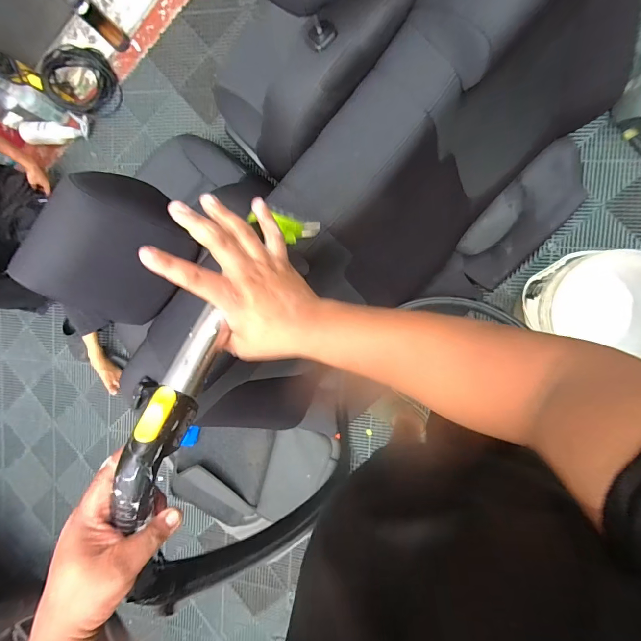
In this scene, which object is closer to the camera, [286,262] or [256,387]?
[286,262]

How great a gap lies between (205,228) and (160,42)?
1.593 m

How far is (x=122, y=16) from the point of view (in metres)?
1.462

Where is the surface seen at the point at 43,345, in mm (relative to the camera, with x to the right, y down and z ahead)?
(-1195, 110, 1580)

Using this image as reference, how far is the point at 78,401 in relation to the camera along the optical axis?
1.553 m

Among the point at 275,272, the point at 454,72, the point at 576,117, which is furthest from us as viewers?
the point at 576,117

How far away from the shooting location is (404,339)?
0.343 m

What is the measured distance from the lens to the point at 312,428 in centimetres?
123.6

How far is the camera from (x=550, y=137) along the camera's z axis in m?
0.966

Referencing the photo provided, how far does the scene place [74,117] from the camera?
4.829 feet

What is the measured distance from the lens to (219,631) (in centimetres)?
147.7

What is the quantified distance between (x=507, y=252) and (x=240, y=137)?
93.7cm

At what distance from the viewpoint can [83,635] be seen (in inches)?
12.07

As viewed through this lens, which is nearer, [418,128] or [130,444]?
[130,444]

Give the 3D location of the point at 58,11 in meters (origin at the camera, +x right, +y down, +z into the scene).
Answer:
(-1.067, -1.259, 1.494)

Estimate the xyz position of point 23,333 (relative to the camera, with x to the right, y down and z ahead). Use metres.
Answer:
(-1.297, 0.059, 1.596)

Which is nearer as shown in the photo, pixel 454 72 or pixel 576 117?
pixel 454 72

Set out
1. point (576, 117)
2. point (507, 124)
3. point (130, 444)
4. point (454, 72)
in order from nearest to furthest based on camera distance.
point (130, 444) → point (454, 72) → point (507, 124) → point (576, 117)

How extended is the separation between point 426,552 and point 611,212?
142.6 centimetres

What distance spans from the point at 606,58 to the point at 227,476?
1.620 m

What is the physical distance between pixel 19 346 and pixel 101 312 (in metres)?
1.414

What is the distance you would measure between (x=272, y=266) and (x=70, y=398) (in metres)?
1.606

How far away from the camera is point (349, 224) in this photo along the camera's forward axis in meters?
0.617
